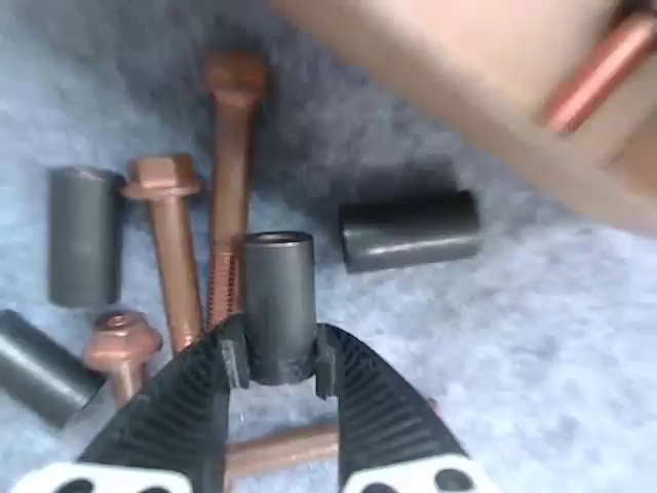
**Can you see whether the spot at pixel <395, 362> or the sleeve located at <278, 298> is farther from the camera?**
the spot at pixel <395, 362>

**camera to the spot at pixel <474, 342> distance pls
Report lengths in m.**
about 0.137 meters

**Along the viewing direction, how far away is the spot at pixel <292, 442> in m?**
about 0.135 meters

**Please verify whether the lens is less than 0.09 meters from the spot at pixel <309, 423>.**
nope

